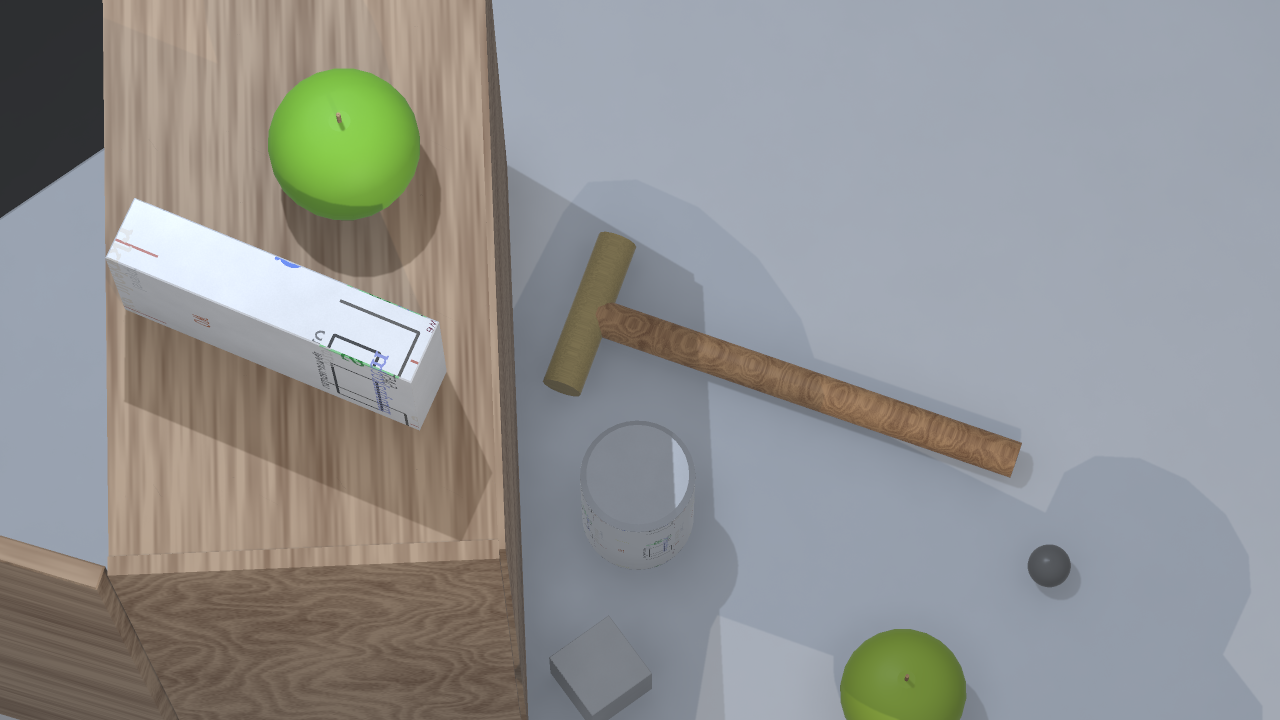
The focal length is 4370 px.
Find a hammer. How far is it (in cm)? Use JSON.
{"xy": [747, 368], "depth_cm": 291.3}
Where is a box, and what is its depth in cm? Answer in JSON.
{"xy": [277, 313], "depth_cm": 231.9}
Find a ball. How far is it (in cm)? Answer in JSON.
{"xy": [1049, 565], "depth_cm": 287.1}
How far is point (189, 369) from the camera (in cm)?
240.9
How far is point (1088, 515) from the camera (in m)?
2.909
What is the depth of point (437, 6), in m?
2.469
